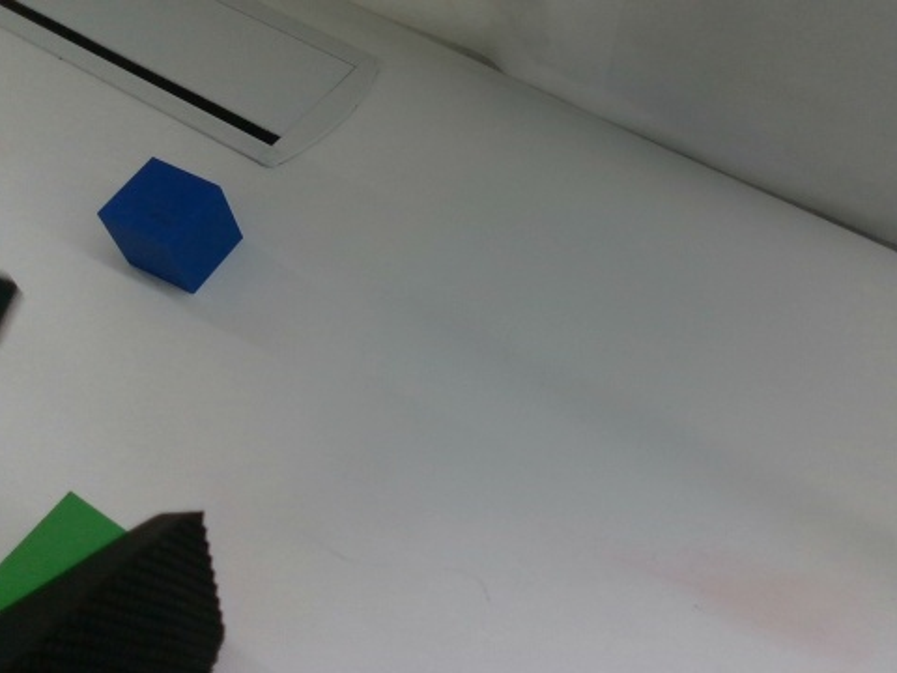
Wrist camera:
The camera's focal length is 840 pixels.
Could you work out how far sideways the hand has to go to line up with the blue cube, in mm?
Answer: left 219 millimeters
How far ahead of the fingertips is the blue cube, measured along the gripper's pointing direction, in mm?
Answer: roughly 376 millimeters
